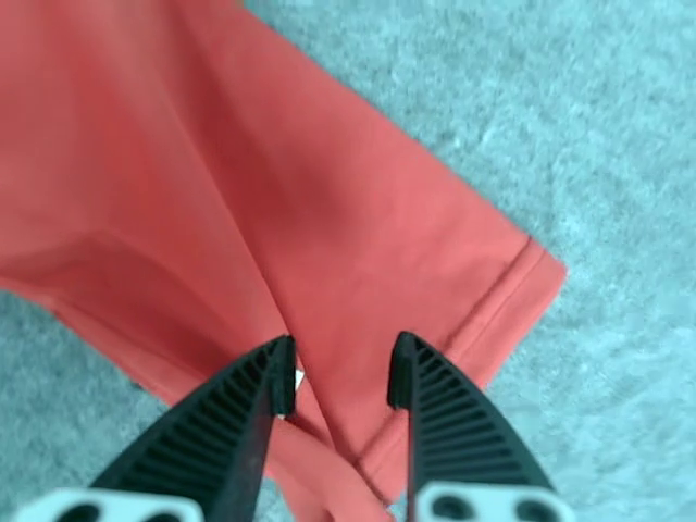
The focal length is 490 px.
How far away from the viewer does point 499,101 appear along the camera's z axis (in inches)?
7.71

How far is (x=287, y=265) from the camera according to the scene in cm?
18.2

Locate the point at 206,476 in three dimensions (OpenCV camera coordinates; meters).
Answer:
(-0.024, 0.035, 0.080)

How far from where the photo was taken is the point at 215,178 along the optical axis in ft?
0.59

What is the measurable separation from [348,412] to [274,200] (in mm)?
83

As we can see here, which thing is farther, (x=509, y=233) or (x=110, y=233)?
(x=509, y=233)

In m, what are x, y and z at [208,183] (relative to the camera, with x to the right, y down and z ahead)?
(-0.052, -0.028, 0.175)

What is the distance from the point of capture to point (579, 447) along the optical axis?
0.616ft

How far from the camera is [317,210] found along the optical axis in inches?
7.25

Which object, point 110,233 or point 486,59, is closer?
point 110,233

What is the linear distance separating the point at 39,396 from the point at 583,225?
21.0 cm

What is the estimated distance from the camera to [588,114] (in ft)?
0.65

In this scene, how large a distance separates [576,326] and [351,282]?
0.293 feet

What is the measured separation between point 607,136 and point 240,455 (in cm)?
18.6

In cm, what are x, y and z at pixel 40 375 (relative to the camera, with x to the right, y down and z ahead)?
(-11.0, 4.0, 17.1)

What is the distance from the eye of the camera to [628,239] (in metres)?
0.20

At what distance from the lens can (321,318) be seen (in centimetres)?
18.2

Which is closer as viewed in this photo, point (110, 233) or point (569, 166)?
point (110, 233)

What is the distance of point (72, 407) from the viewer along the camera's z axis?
0.17 meters

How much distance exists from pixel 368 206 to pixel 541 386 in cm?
9.6

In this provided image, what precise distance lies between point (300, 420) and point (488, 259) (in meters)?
0.09
